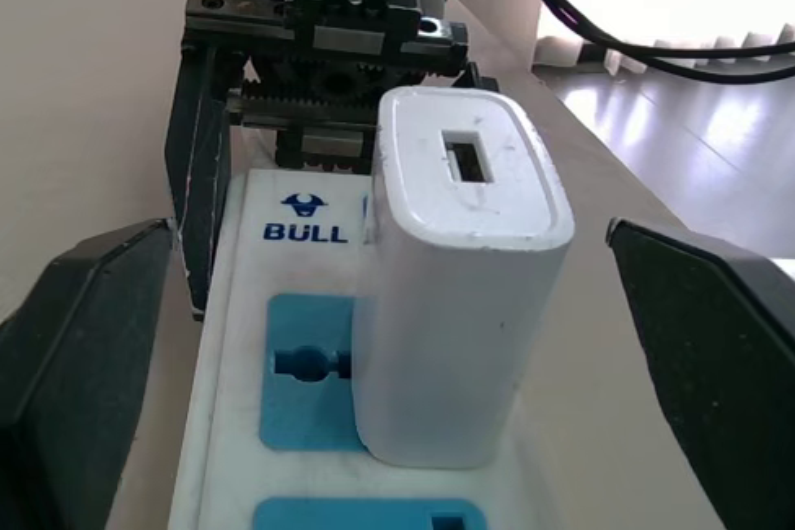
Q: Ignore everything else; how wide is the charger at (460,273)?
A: 0.025 m
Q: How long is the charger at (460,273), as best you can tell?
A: 0.065 m
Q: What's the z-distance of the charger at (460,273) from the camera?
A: 0.085 m
